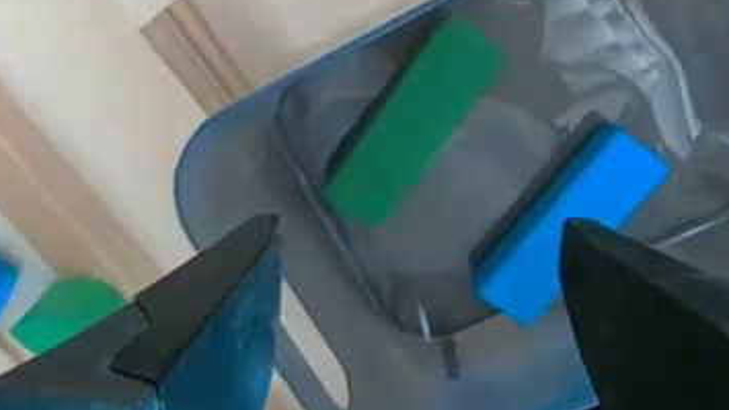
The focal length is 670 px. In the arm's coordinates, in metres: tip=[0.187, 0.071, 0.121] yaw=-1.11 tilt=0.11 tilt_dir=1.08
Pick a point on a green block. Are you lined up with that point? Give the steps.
Green block: at (442, 83)
Where the gripper would land: (416, 98)
Offset right in the image ≈ 0.008 m
Offset up in the image ≈ 0.005 m
Image right, in the arm's axes = (cos(yaw), sin(yaw)) = (cos(-1.11), sin(-1.11)) = (0.445, -0.896)
Image up, in the arm's axes = (-sin(yaw), cos(yaw)) = (0.896, 0.445)
Move = offset right × image right + offset up × image up = 0.008 × (0.445, -0.896) + 0.005 × (0.896, 0.445) = (0.008, -0.005) m
Goal = tip + move = (0.187, 0.071) + (0.008, -0.005) = (0.195, 0.066) m
Length of the move = √(0.008² + (-0.005)²) = 0.009 m
Lined up (within 0.02 m)? 0.009 < 0.02, so yes
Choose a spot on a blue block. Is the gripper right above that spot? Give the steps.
Blue block: at (610, 177)
Where the gripper would land: (416, 98)
Offset right in the image ≈ 0.065 m
Offset up in the image ≈ -0.027 m
Image right, in the arm's axes = (cos(yaw), sin(yaw)) = (cos(-1.11), sin(-1.11)) = (0.445, -0.896)
Image up, in the arm's axes = (-sin(yaw), cos(yaw)) = (0.896, 0.445)
Move = offset right × image right + offset up × image up = 0.065 × (0.445, -0.896) + (-0.027) × (0.896, 0.445) = (0.005, -0.070) m
Goal = tip + move = (0.187, 0.071) + (0.005, -0.070) = (0.192, 0.001) m
Length of the move = √(0.005² + (-0.070)²) = 0.070 m
Lined up (within 0.02 m)? 0.070 ≥ 0.02, so no
